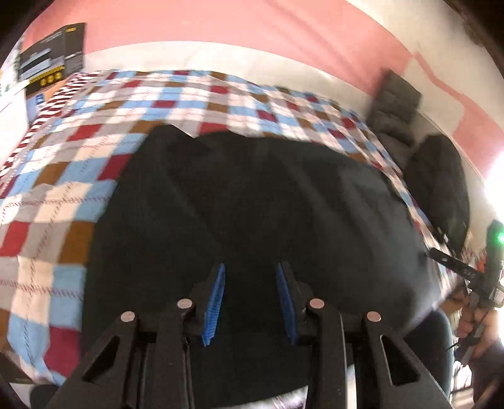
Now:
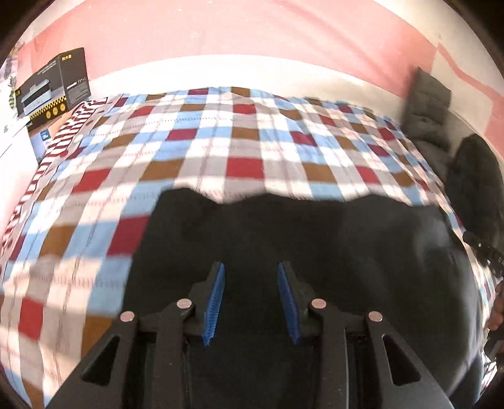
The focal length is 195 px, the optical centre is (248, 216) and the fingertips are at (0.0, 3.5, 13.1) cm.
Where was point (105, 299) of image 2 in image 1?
[92, 211]
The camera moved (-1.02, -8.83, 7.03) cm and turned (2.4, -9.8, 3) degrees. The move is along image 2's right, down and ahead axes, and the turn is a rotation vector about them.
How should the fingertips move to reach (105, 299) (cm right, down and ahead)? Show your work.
Match in image 1: (92, 211)
Lens distortion: too large to triangulate
Estimated depth: about 16.9 cm
Right of the camera: about -16.9 cm
Down from the camera: about 9.9 cm
From the fingertips = (right, down, depth) - fingertips = (-16.9, 9.9, 16.9) - (0.0, 3.5, 13.1) = (-16.9, 6.4, 3.8) cm
Between the fingers? no
